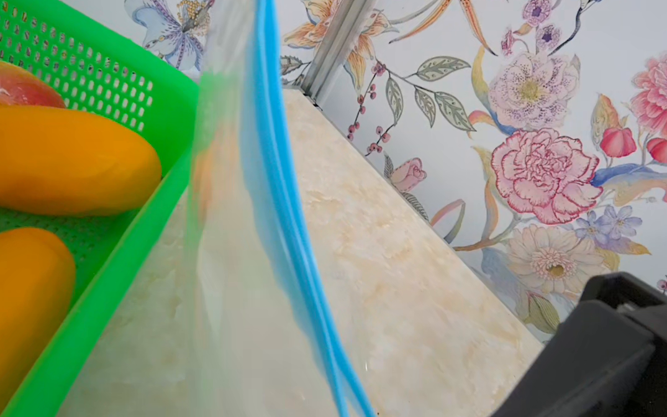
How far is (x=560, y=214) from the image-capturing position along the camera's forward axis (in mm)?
623

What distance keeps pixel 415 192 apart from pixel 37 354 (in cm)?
63.8

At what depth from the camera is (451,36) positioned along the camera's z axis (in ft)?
2.243

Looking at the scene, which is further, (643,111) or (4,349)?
(643,111)

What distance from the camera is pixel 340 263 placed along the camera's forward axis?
0.480 meters

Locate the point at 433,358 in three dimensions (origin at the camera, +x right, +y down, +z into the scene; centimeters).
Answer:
(11.0, 15.5, 44.5)

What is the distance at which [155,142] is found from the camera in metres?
0.391

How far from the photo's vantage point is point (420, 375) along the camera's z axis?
41.6 centimetres

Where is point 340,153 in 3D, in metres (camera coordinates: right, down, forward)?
(0.014, -0.081, 0.679)

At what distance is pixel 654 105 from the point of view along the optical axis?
537 millimetres

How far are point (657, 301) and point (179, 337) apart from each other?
0.979 feet

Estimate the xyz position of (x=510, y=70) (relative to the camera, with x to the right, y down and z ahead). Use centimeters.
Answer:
(27.3, -19.6, 63.8)

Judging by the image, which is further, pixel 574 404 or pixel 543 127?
pixel 543 127

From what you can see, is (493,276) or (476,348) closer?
(476,348)

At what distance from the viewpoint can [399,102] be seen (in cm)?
75.6

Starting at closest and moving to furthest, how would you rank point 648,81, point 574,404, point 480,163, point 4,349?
point 574,404
point 4,349
point 648,81
point 480,163

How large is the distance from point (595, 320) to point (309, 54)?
0.753 meters

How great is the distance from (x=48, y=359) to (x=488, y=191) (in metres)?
0.639

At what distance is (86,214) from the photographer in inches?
12.18

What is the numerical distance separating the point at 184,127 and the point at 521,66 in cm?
50.1

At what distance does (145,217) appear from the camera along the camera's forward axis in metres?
0.248

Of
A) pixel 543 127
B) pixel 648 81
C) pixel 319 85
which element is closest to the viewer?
pixel 648 81

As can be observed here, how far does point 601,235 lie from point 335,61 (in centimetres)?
53.8
